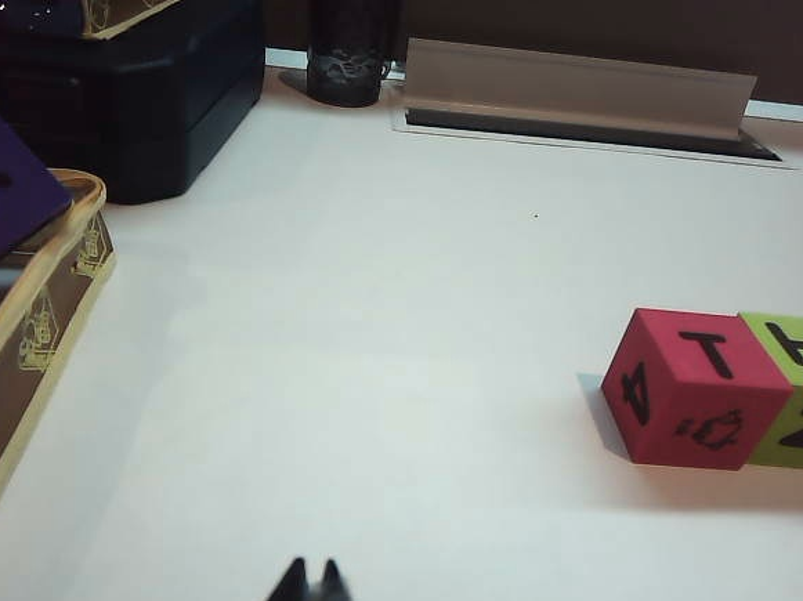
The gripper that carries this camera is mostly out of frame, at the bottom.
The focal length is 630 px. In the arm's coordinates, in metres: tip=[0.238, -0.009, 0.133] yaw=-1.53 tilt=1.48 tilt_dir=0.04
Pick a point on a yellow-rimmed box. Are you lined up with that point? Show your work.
Yellow-rimmed box: at (38, 325)
Going straight down, the gripper lands: below the picture
Error right in the picture ≈ -0.133 m
Error up in the picture ≈ 0.168 m
Picture right, in the arm's axes = (cos(yaw), sin(yaw)) = (cos(-1.53), sin(-1.53)) = (0.041, -0.999)
Picture up, in the arm's axes = (-sin(yaw), cos(yaw)) = (0.999, 0.041)
Move = error right * picture right + error up * picture up = -0.133 * (0.041, -0.999) + 0.168 * (0.999, 0.041) = (0.162, 0.140) m
Goal = tip + move = (0.238, -0.009) + (0.162, 0.140) = (0.400, 0.131) m
Distance to move = sqrt(0.162^2 + 0.140^2) = 0.214 m
Lined up (within 0.02 m)? 0.214 >= 0.02, so no
